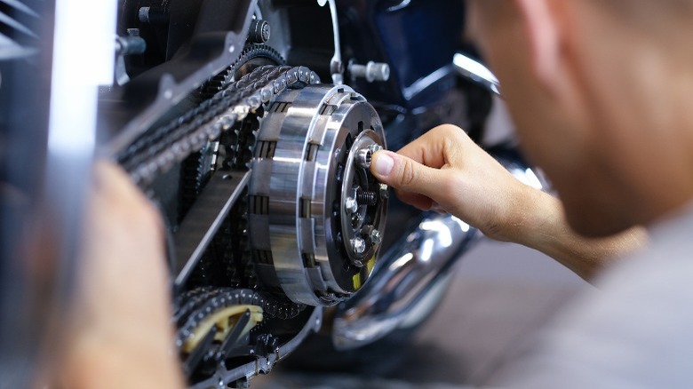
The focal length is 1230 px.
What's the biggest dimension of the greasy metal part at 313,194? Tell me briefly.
Roughly 155 mm at its longest.
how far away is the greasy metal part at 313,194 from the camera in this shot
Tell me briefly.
Around 853 mm.
